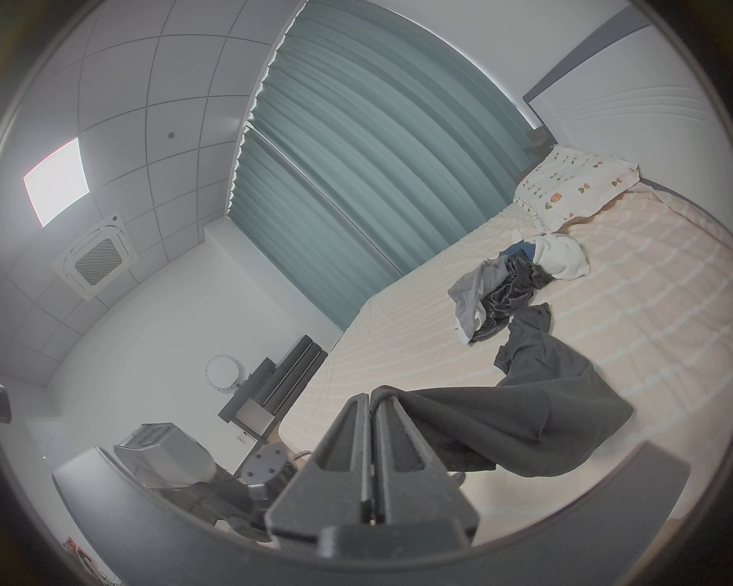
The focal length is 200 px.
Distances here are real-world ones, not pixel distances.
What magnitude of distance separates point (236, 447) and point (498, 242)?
11.761 feet

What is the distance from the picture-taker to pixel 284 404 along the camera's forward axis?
2.363m

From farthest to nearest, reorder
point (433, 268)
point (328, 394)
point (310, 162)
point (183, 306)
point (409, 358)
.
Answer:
point (183, 306) > point (310, 162) > point (433, 268) > point (328, 394) > point (409, 358)

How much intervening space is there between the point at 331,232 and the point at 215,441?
318.1cm

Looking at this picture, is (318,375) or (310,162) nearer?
(318,375)

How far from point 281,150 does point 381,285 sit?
191.8cm

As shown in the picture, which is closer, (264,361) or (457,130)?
(457,130)

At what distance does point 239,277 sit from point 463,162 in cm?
324.6

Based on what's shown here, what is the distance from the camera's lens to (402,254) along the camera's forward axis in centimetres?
197.5

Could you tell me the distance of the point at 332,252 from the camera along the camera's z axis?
2.351m

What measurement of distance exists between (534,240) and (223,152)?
3042 mm

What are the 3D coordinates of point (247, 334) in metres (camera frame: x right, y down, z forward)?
(-1.801, 0.622, 2.724)

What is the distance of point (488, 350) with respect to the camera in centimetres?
47.0

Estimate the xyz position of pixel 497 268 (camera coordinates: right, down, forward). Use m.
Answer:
(0.395, -0.074, 0.522)

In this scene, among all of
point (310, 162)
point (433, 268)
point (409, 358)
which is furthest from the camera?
point (310, 162)

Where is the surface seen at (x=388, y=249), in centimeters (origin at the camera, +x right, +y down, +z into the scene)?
(23.8, -44.9, 200.9)

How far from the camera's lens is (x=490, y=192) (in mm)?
1273

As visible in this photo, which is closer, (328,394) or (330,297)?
(328,394)

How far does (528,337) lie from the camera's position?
1.133 ft

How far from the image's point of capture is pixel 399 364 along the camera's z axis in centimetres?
75.5

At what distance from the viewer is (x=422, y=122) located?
1.171 m

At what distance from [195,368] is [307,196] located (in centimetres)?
274.1

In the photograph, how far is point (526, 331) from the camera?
359 millimetres
